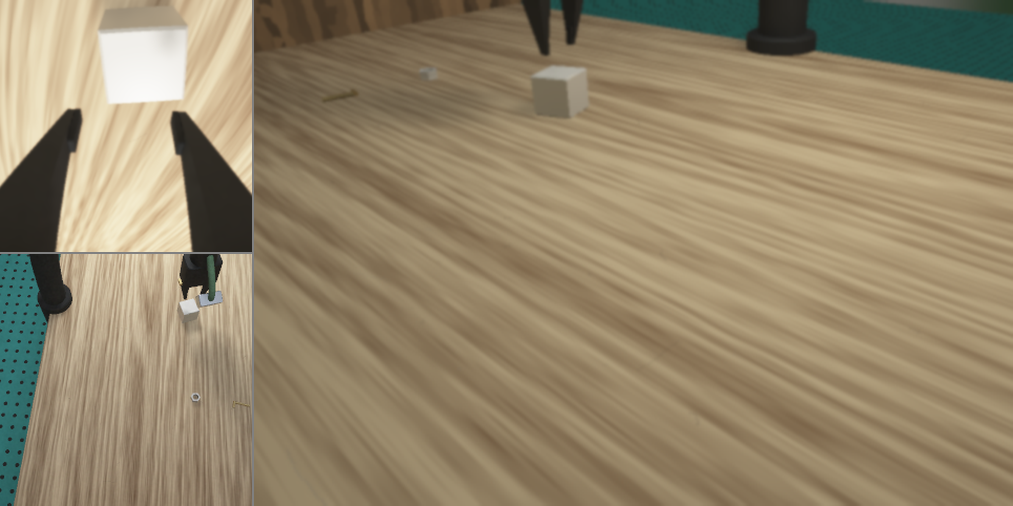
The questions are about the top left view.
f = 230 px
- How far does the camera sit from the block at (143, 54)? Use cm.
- ~10.0 centimeters
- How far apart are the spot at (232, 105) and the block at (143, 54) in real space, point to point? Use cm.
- ~10.5 centimeters
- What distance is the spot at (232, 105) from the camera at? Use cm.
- ~17.1 centimeters
